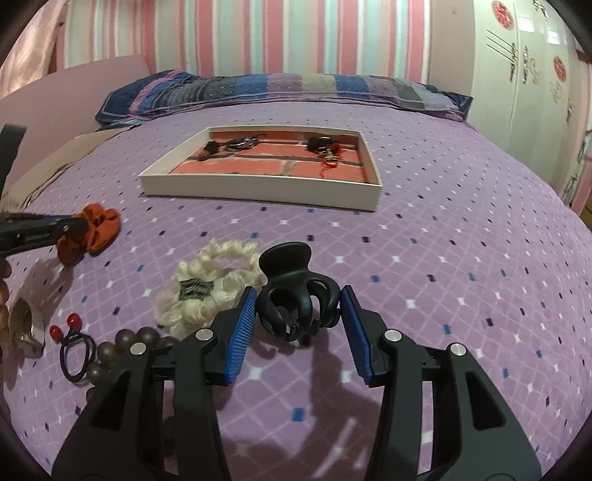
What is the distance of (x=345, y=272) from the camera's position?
18.3cm

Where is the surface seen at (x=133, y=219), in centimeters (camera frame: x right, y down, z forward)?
(-21.4, -2.1, 24.5)

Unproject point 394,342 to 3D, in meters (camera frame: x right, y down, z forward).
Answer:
(0.034, 0.036, 0.066)

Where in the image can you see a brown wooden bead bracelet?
(122, 344)

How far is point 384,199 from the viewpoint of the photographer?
28.1 cm

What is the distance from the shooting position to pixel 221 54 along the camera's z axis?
126.0 centimetres

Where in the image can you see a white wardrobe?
(518, 73)

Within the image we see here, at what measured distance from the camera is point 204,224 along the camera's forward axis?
9.25 inches

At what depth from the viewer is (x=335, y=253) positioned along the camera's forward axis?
0.201m

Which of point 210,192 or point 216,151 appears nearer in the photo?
point 210,192

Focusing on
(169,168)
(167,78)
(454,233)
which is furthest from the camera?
(167,78)

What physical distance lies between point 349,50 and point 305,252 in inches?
70.10

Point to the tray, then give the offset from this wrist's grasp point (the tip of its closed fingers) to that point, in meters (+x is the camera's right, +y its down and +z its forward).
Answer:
[259,192], offset (-0.043, -0.087, 0.133)

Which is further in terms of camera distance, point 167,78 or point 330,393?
point 167,78

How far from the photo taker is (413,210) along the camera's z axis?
0.261m

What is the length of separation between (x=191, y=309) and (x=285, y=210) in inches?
6.17

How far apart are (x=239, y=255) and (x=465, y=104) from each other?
1.462 metres

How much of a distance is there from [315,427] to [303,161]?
0.354m

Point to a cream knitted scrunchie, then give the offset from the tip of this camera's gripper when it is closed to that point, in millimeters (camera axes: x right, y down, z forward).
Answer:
(207, 292), offset (-59, 1, 11)

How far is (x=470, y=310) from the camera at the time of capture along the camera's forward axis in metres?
0.144

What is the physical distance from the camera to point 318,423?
9.5 cm
